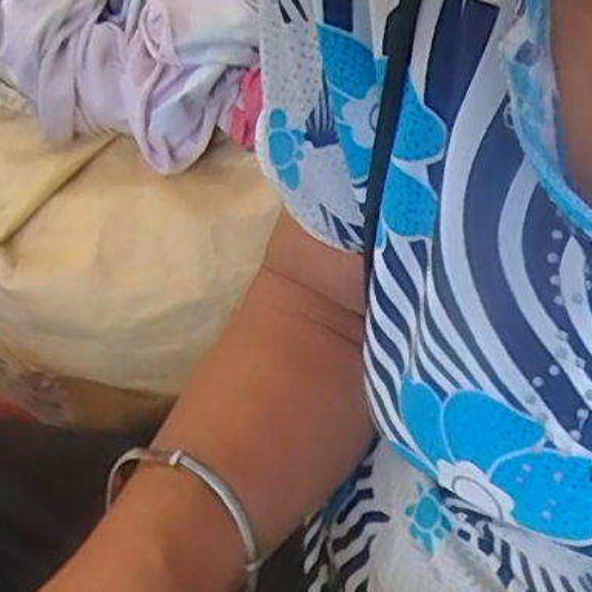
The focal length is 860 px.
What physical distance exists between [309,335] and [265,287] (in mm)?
35

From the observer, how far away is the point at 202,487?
296 millimetres

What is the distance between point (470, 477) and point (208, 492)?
90mm

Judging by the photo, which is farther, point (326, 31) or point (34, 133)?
point (34, 133)

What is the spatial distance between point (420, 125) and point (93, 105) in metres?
0.336

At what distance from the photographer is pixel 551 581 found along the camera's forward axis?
26.7 centimetres

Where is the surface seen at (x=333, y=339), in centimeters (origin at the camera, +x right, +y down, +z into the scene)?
(1.4, 1.7, 33.5)

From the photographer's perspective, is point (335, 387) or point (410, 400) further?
point (335, 387)

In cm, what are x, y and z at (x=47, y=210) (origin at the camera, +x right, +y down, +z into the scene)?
(-15.3, -5.2, 52.2)

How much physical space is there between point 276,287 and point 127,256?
0.188m

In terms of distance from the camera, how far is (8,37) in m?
0.534

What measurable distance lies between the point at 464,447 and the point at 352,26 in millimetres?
127

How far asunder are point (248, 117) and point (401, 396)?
292mm

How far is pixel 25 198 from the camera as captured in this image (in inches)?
20.78

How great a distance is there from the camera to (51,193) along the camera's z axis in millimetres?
529

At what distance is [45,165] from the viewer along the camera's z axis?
0.540 m

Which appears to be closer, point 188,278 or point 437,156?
point 437,156

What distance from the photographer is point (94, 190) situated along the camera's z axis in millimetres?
532

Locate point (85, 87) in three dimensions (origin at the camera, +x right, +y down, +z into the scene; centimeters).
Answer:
(-13.0, -12.9, 52.6)

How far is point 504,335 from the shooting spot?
23.6 centimetres

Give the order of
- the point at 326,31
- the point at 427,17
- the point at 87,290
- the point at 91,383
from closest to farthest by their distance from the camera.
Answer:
1. the point at 427,17
2. the point at 326,31
3. the point at 87,290
4. the point at 91,383

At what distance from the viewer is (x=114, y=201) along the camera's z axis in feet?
1.727

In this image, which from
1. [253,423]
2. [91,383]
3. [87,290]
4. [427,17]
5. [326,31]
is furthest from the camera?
[91,383]
